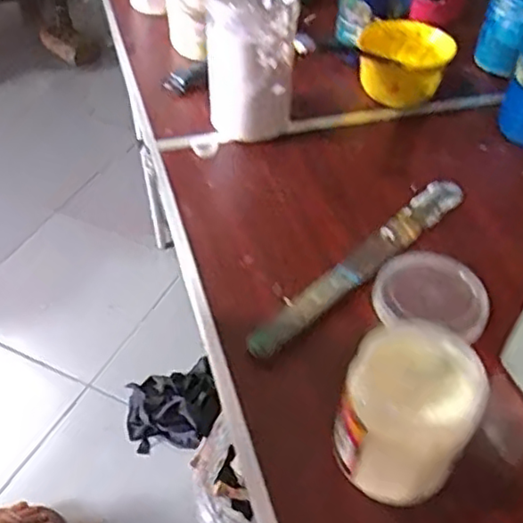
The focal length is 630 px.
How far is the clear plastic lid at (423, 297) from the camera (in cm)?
56.2
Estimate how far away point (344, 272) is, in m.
0.590
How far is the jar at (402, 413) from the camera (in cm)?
43.1
